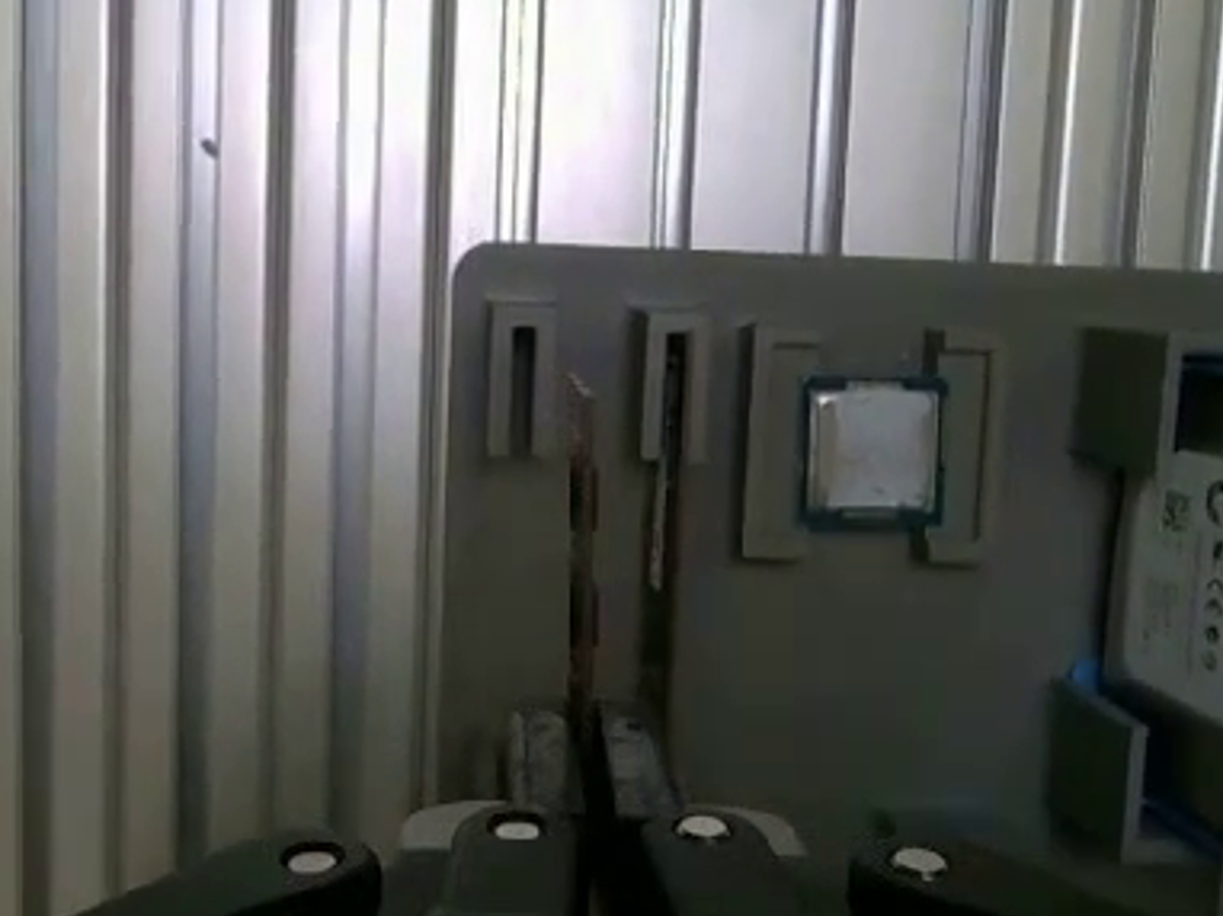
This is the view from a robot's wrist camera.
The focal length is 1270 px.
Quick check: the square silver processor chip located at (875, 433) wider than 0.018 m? yes
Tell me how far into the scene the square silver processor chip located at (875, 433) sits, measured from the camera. Maybe 306 mm.
